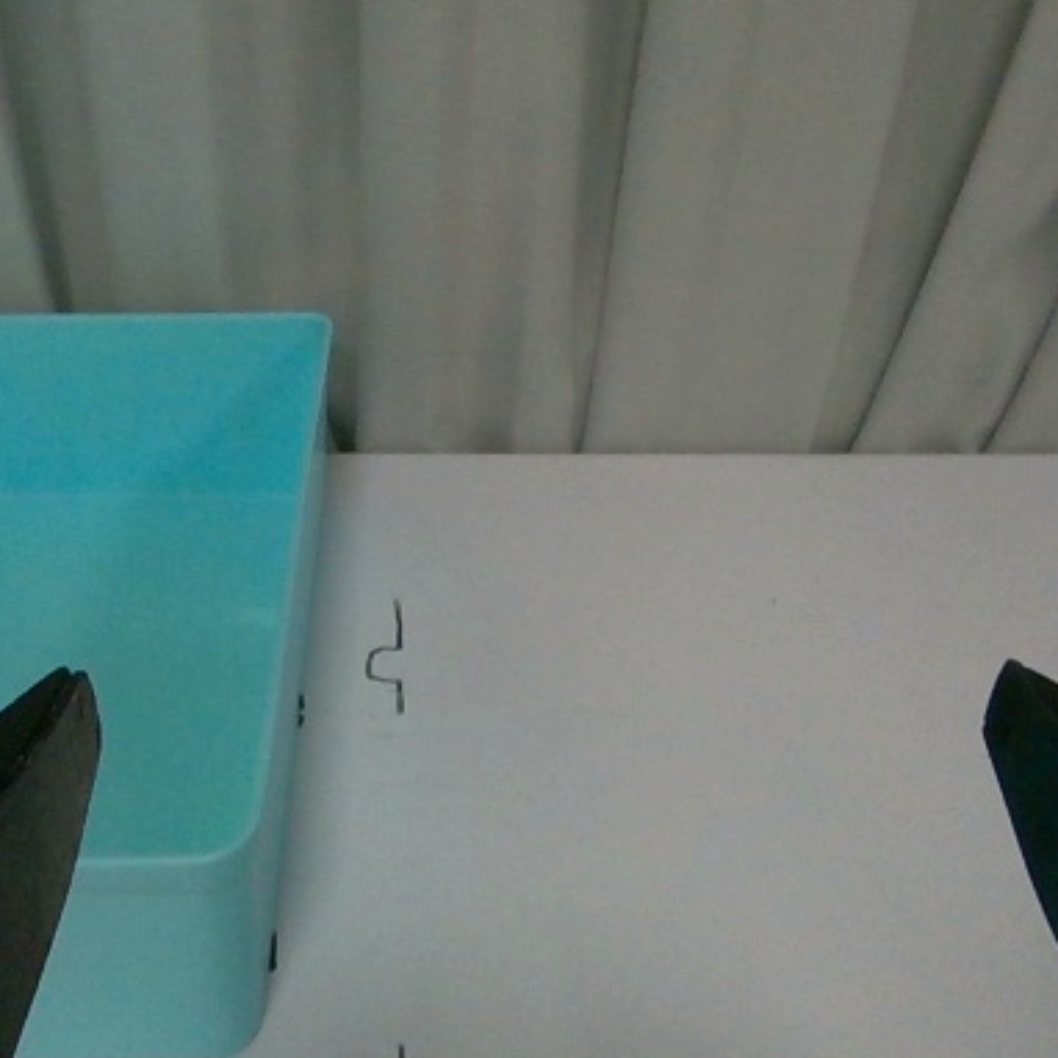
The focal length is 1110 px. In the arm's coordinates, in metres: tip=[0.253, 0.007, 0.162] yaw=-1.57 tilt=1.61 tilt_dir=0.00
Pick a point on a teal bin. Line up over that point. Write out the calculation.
Teal bin: at (286, 679)
Going straight down, the gripper lands: below the picture
Gap right in the picture: about -0.049 m
Gap up in the picture: about 0.199 m
Picture right, in the arm's axes = (cos(yaw), sin(yaw)) = (cos(-1.57), sin(-1.57)) = (0.001, -1.000)
Picture up, in the arm's axes = (-sin(yaw), cos(yaw)) = (1.000, 0.001)
Move = gap right * picture right + gap up * picture up = -0.049 * (0.001, -1.000) + 0.199 * (1.000, 0.001) = (0.199, 0.049) m
Target = tip + move = (0.253, 0.007) + (0.199, 0.049) = (0.452, 0.056) m
Distance to move = sqrt(0.199^2 + 0.049^2) = 0.205 m
Lined up to begin with (within 0.02 m)? 0.205 >= 0.02, so no
